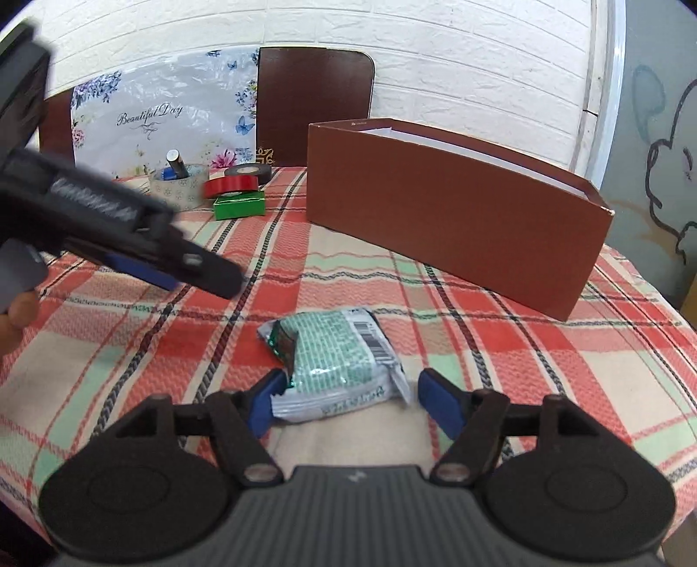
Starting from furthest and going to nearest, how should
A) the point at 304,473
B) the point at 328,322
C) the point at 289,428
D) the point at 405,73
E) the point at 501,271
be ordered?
the point at 405,73
the point at 501,271
the point at 328,322
the point at 289,428
the point at 304,473

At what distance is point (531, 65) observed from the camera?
1.534 feet

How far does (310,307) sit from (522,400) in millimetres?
143

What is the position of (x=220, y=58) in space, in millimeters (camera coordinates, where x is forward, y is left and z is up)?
(436, 254, 449)

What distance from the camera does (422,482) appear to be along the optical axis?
0.053 m

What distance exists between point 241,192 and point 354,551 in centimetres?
39.9

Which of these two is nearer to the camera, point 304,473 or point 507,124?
point 304,473

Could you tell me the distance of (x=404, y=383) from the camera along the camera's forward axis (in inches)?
5.25

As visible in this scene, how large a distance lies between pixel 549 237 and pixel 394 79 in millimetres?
471

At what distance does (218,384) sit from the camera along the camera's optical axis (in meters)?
0.155

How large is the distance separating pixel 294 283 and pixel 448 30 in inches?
22.98

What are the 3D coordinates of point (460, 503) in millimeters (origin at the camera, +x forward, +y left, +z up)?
(46, -18, -35)

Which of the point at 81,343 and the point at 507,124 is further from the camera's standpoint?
the point at 507,124

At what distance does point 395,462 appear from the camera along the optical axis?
4.86 inches

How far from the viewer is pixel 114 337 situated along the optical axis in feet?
0.553

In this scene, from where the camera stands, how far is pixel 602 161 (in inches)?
21.19

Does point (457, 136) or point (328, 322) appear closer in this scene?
point (328, 322)

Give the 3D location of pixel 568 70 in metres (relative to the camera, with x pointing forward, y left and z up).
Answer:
(0.461, -0.465, 0.505)

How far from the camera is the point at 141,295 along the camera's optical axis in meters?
0.209

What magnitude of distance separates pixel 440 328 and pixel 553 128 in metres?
0.645

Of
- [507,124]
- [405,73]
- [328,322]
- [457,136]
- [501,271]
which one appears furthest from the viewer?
[507,124]

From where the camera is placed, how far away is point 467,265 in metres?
0.269

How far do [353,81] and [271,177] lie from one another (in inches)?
9.21
